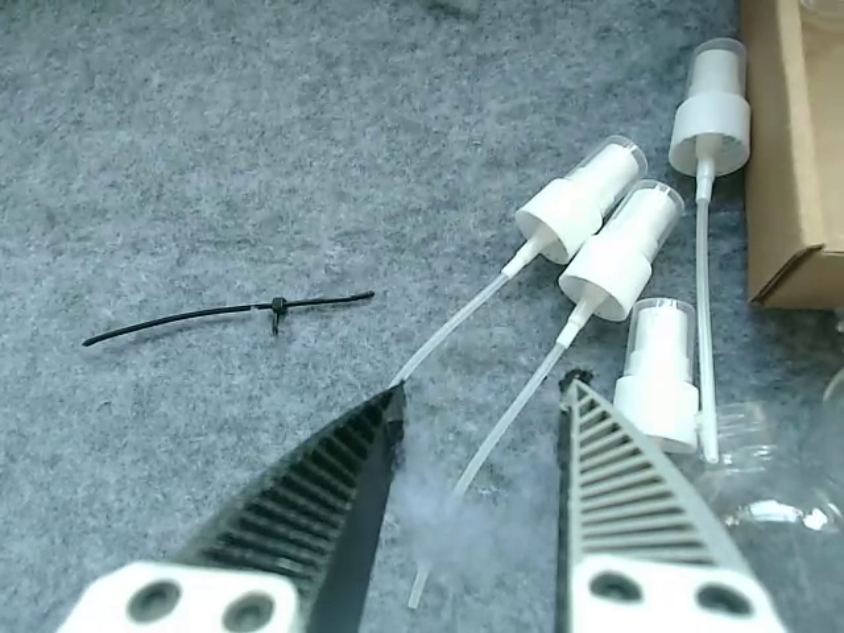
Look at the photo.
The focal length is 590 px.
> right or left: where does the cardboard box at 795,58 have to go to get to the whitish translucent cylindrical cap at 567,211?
left
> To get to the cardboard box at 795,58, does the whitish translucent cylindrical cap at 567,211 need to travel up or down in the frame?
up
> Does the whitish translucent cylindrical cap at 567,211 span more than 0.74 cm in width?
yep
